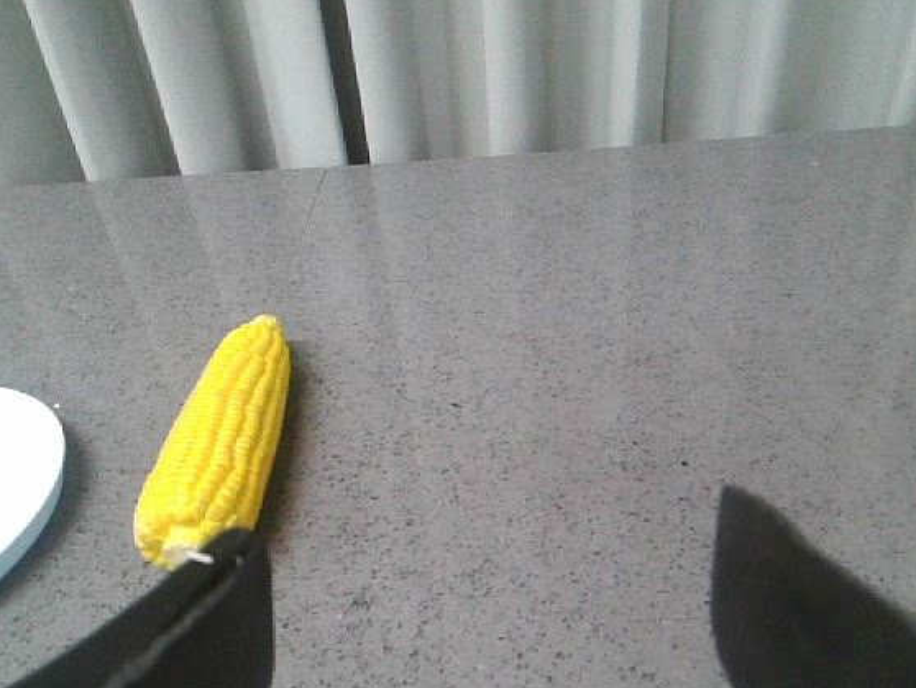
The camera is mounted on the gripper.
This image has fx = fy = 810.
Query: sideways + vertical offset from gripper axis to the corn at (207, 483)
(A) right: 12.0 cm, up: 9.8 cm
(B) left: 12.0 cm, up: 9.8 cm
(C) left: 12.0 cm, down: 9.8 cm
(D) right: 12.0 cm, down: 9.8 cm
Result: (C)
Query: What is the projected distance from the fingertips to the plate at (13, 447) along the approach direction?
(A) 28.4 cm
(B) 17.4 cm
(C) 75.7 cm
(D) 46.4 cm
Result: (A)
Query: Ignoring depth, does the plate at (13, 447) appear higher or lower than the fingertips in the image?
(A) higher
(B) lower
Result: (A)
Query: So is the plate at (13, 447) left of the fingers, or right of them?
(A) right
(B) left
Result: (B)
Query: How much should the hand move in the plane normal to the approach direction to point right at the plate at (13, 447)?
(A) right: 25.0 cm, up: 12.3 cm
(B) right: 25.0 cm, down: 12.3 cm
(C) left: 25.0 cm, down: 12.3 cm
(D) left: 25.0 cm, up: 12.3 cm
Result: (C)
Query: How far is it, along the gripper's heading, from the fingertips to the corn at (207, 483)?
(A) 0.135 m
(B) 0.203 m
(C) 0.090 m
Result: (B)
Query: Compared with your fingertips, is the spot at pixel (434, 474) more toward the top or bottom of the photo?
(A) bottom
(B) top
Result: (B)
